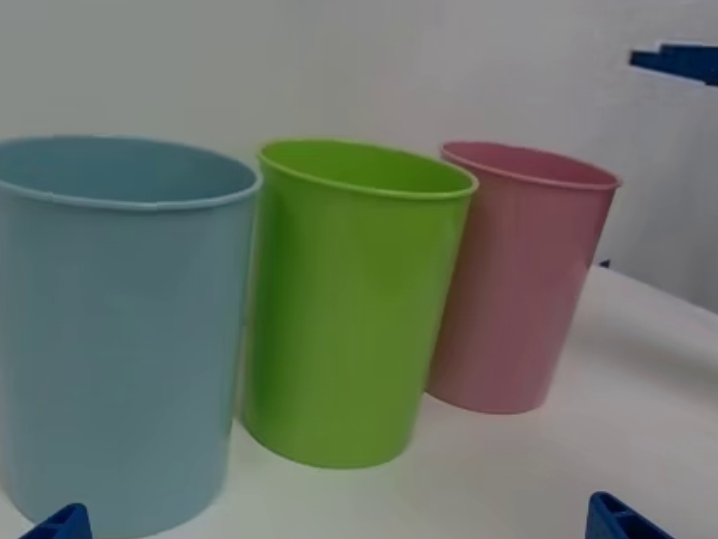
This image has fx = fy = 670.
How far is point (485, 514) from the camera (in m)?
0.47
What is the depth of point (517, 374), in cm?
57.1
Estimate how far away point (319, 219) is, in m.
0.43
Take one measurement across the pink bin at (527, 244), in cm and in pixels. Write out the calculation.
Real size ≈ 25.0 cm
Opposite edges: (516, 412), (532, 151)
Size in pixels = √((532 − 516)² + (412 − 151)²) = 261 px
